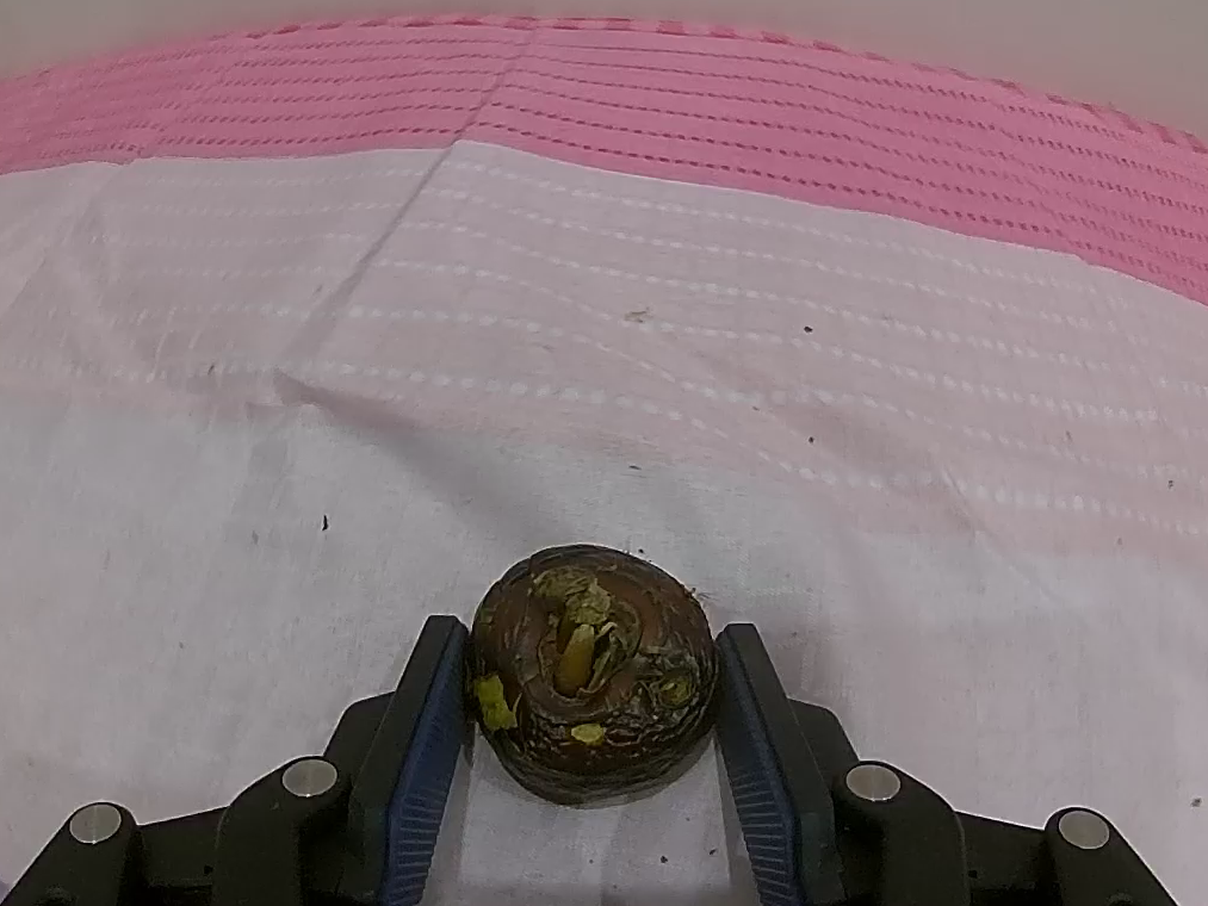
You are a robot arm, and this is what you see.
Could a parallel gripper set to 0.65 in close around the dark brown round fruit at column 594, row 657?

No

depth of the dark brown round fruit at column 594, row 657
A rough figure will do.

10 cm

